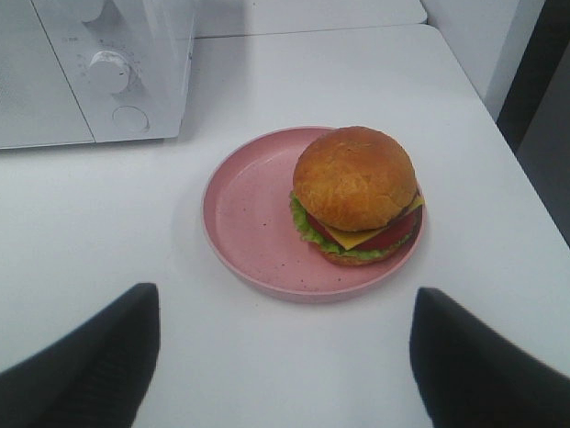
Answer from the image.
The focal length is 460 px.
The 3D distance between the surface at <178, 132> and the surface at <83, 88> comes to 10 cm.
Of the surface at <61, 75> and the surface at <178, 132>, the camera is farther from the surface at <178, 132>.
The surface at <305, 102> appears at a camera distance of 56 cm.
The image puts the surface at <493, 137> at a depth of 50 cm.
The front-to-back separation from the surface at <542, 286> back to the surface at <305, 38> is 27 cm.
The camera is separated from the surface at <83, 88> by 45 cm.
